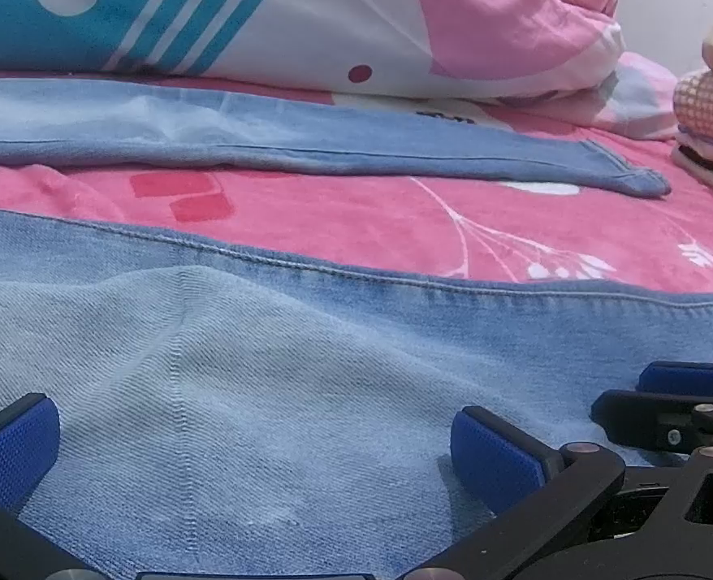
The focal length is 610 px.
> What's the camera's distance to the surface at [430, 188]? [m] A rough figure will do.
0.38 m
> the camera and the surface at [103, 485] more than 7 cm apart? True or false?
True
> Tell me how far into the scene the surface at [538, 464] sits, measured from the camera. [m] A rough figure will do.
0.11 m
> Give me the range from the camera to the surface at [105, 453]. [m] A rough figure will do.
0.13 m
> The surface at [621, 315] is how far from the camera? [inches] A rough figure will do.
10 in
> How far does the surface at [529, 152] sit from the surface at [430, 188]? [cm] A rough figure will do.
17 cm
